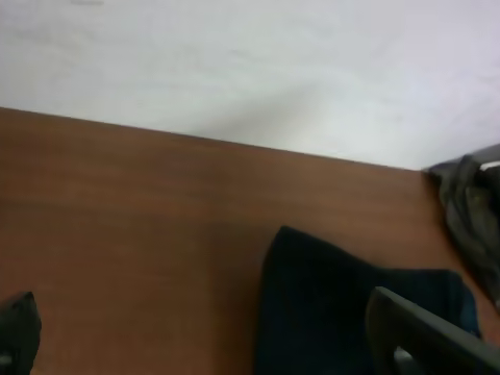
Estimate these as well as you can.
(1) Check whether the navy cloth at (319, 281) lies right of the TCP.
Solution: Yes
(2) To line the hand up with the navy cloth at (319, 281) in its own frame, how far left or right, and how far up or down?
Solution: It's 13 cm to the right and 20 cm down in the gripper's frame.
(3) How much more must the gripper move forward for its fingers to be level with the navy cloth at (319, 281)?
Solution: 24 cm along the approach axis.
